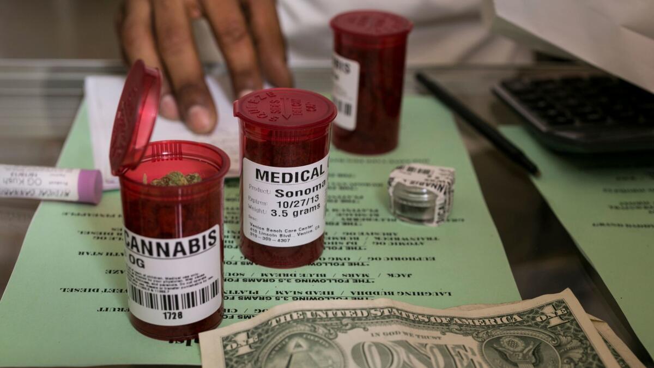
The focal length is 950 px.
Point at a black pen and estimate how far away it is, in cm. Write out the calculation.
Position in the image: (478, 124)
Endpoints: (416, 73), (539, 173)
Size in pixels = sqrt((539 - 416)**2 + (173 - 73)**2) = 159 px
True size ~ 7.7 cm
Distance from the camera = focal length * true size / size in pixels = 950 * 7.7 / 159 = 46.0 cm
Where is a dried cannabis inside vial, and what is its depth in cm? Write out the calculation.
Position in the image: (174, 179)
Endpoints: (143, 181), (201, 178)
Size in pixels = sqrt((201 - 143)**2 + (181 - 178)**2) = 58 px
True size ~ 1.9 cm
Distance from the camera = focal length * true size / size in pixels = 950 * 1.9 / 58 = 31.1 cm
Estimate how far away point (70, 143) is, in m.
0.443
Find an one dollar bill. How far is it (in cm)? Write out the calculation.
Position in the image: (412, 336)
Endpoints: (200, 339), (638, 362)
Size in pixels = sqrt((638 - 200)**2 + (362 - 339)**2) = 439 px
True size ~ 14.8 cm
Distance from the camera = focal length * true size / size in pixels = 950 * 14.8 / 439 = 32.0 cm
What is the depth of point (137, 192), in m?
0.300
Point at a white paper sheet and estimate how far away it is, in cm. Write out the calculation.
Position in the image: (163, 126)
Endpoints: (89, 118), (237, 127)
Size in pixels = sqrt((237 - 89)**2 + (127 - 118)**2) = 148 px
True size ~ 7.2 cm
Distance from the camera = focal length * true size / size in pixels = 950 * 7.2 / 148 = 46.2 cm
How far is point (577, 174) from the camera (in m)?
0.432
